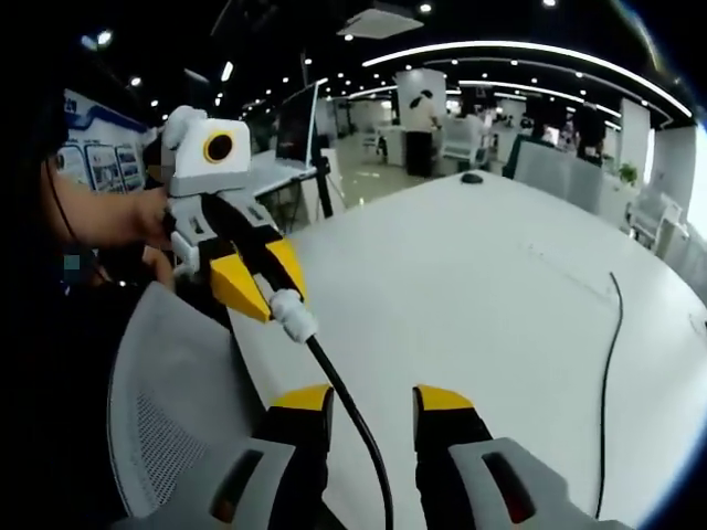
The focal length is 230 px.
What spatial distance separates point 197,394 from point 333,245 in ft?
1.36

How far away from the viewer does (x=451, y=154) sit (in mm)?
2698

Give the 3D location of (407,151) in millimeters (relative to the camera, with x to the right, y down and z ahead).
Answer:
(731, -2081, 3530)

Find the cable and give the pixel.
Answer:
[350, 405]

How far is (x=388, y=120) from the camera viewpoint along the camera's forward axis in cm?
471.6

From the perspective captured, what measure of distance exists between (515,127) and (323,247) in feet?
19.00

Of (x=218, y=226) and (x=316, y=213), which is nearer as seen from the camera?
(x=218, y=226)

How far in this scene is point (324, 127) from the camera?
4.68 meters

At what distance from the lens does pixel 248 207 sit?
7.20 inches

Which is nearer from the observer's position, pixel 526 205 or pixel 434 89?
pixel 526 205

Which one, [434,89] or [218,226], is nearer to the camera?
[218,226]

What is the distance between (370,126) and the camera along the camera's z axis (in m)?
4.81

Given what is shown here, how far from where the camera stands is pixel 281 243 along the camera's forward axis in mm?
172

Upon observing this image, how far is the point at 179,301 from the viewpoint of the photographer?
10.93 inches

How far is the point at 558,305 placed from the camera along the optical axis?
0.31 metres

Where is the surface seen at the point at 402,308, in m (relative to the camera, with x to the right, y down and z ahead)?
(0.061, 0.054, 0.362)

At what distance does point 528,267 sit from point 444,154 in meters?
3.00

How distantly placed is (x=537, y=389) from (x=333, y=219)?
621mm
